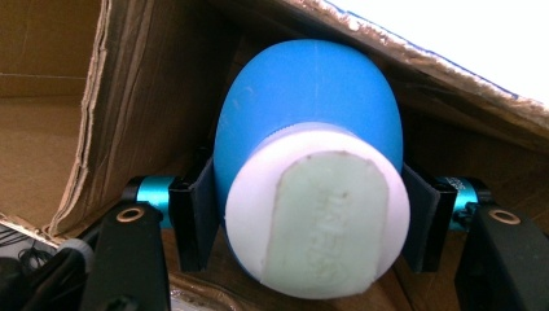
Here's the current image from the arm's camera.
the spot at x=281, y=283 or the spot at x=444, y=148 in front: spot at x=281, y=283
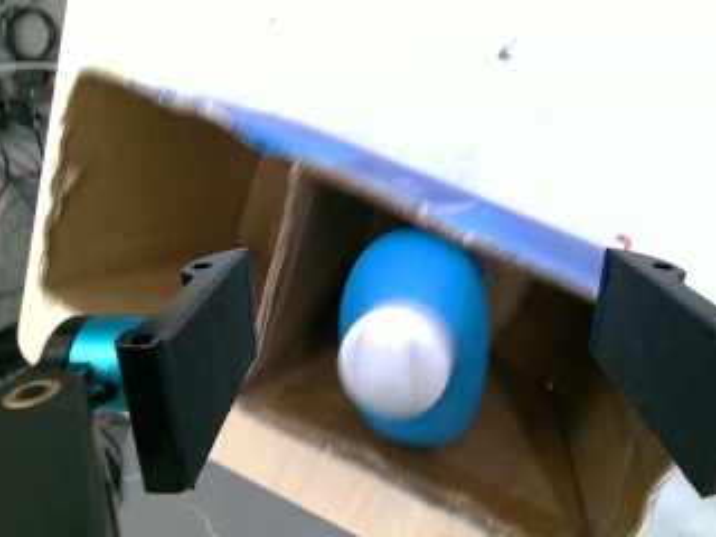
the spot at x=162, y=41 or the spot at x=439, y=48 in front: spot at x=439, y=48
